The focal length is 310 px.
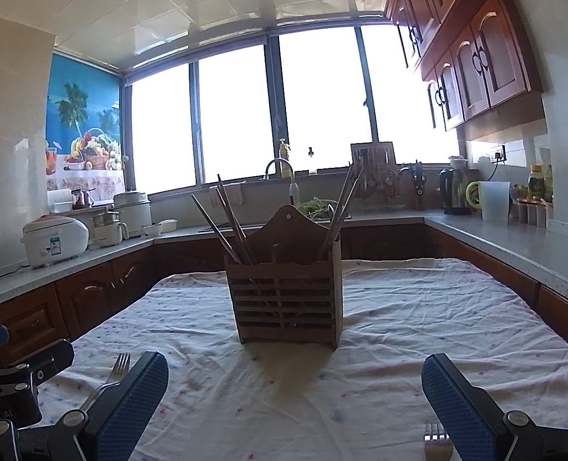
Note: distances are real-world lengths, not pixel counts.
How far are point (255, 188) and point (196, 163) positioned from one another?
624 millimetres

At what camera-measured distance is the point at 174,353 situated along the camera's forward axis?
1.275ft

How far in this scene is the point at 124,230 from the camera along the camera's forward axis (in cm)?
163.9

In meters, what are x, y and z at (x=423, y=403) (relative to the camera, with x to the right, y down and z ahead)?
(0.133, 0.162, 0.234)

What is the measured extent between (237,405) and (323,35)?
96.47 inches

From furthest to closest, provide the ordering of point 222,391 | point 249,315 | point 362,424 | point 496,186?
point 496,186, point 249,315, point 222,391, point 362,424

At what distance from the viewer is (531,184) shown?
0.972 m

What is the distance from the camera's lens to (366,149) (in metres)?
1.696

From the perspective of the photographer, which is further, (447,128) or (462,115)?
(447,128)

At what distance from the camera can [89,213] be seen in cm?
173.3

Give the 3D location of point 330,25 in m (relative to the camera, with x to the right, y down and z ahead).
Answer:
(0.338, -1.583, 1.941)

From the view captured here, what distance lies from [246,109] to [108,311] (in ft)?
5.587

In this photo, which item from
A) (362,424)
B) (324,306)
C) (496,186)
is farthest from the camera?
(496,186)

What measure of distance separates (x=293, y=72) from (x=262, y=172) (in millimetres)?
818

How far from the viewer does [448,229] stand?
0.966 m

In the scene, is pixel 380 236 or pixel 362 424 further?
pixel 380 236

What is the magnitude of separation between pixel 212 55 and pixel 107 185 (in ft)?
4.378

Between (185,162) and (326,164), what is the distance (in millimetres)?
1107

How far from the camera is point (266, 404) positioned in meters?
0.270

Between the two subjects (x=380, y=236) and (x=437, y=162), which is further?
(x=437, y=162)

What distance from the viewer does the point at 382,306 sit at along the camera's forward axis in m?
0.487

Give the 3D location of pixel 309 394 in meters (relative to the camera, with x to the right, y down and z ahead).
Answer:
(0.026, 0.167, 0.280)

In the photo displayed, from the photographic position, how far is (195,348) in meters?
0.396
